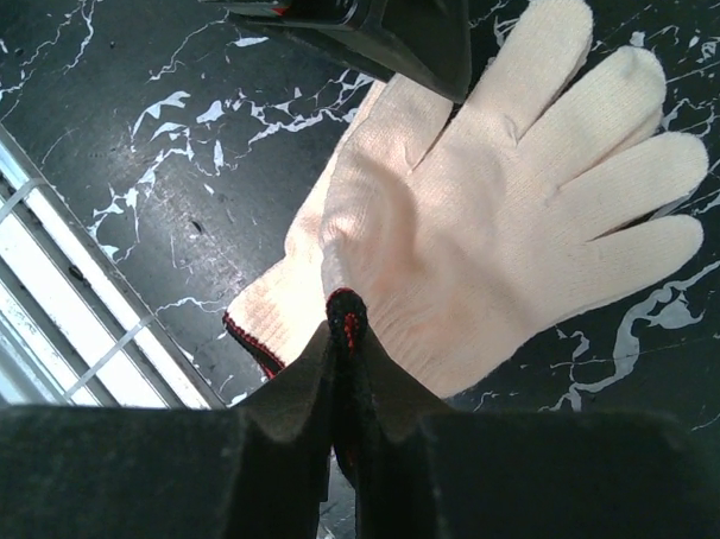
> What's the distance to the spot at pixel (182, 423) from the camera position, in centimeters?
I'd estimate 3.3 centimeters.
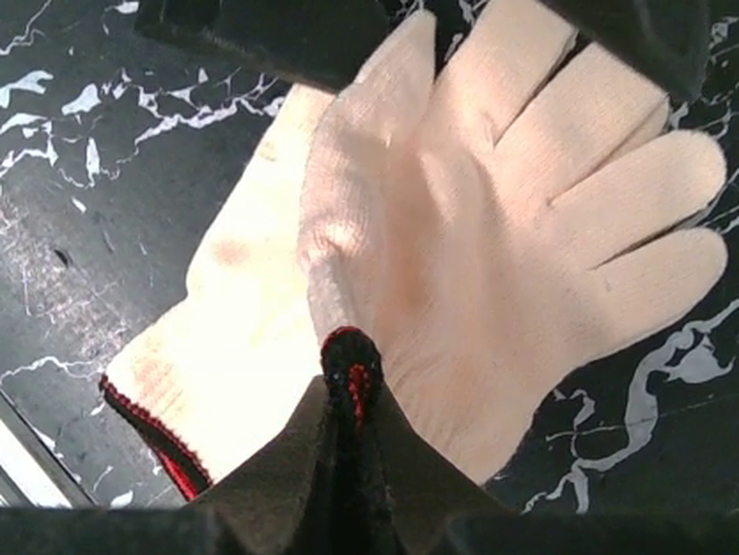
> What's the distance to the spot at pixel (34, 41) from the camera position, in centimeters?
I'd estimate 24.1 centimeters.
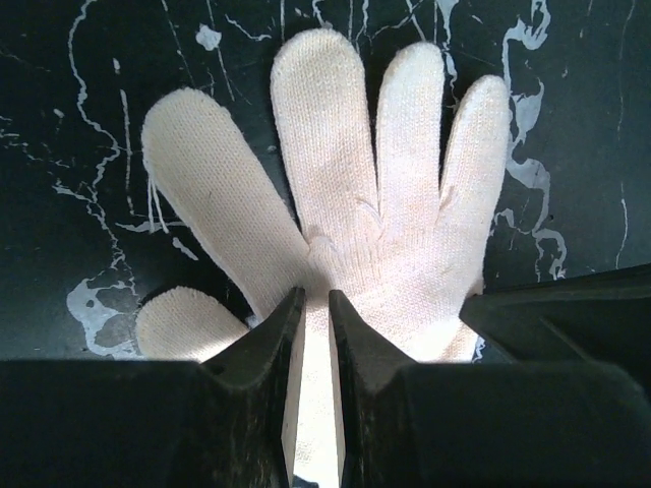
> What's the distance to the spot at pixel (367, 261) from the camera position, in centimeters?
I'd estimate 14.9 centimeters.
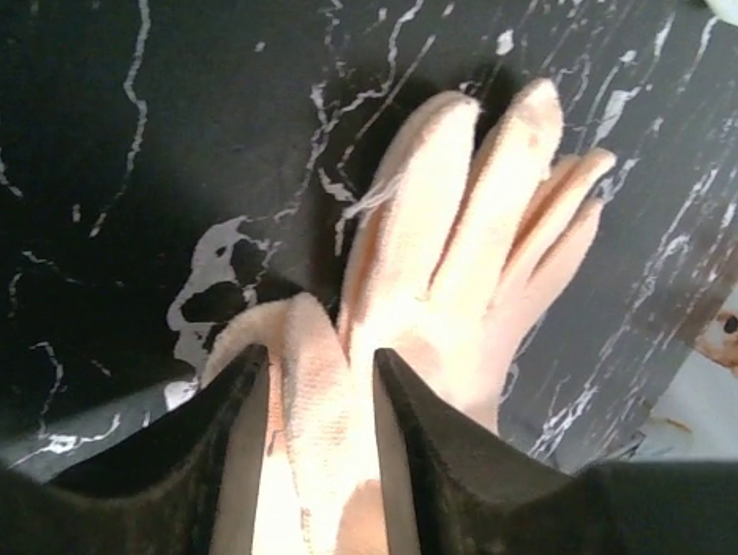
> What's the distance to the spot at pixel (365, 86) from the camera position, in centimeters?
I'd estimate 13.3 centimeters.
